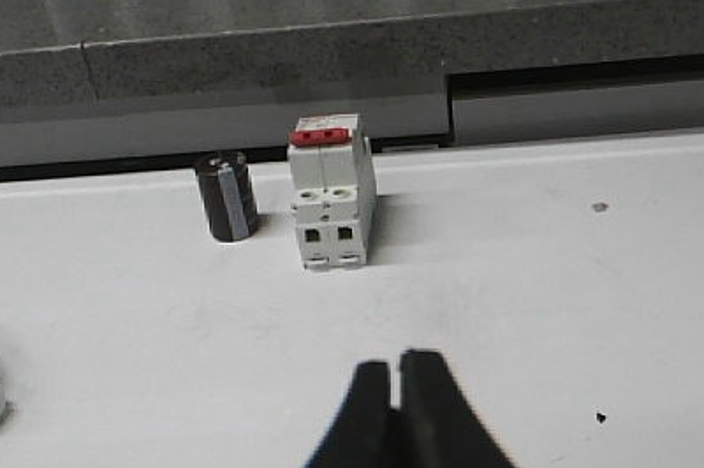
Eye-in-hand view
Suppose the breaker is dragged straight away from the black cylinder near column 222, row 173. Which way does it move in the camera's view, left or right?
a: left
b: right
b

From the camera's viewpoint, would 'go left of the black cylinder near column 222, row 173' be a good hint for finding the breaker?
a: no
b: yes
a

